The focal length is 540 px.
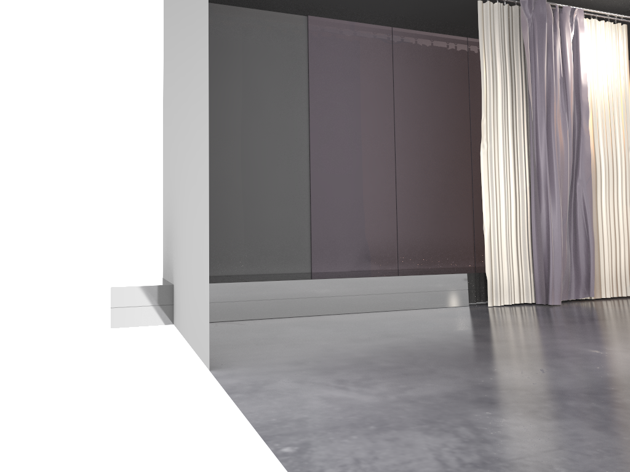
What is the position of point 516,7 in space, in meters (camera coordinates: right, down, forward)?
(1.93, -1.93, 5.22)

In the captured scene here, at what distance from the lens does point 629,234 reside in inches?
218

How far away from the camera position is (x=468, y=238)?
6252mm

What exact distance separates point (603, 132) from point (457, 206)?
166 cm

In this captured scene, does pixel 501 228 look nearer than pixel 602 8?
Yes

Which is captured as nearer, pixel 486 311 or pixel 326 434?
pixel 326 434

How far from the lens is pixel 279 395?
2.13 metres

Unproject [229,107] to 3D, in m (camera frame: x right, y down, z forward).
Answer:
(-0.85, -1.01, 5.41)

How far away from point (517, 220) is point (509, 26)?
1.87 meters

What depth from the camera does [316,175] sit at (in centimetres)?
566

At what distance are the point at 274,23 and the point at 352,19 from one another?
0.86 metres

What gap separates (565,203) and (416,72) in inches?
86.1

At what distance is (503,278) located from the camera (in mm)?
4999

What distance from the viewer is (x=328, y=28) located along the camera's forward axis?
19.1 feet

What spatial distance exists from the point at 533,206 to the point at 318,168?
2116 millimetres

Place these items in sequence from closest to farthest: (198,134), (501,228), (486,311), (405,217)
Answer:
1. (198,134)
2. (486,311)
3. (501,228)
4. (405,217)

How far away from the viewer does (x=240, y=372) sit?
2518 millimetres

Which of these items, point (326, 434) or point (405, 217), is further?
point (405, 217)

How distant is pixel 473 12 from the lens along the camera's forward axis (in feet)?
18.8

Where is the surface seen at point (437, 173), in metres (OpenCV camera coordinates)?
(1.39, -0.40, 6.17)

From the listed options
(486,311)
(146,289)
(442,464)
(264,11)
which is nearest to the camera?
(442,464)

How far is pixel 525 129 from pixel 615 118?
117 centimetres

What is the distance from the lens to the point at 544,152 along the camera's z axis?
5.05 metres
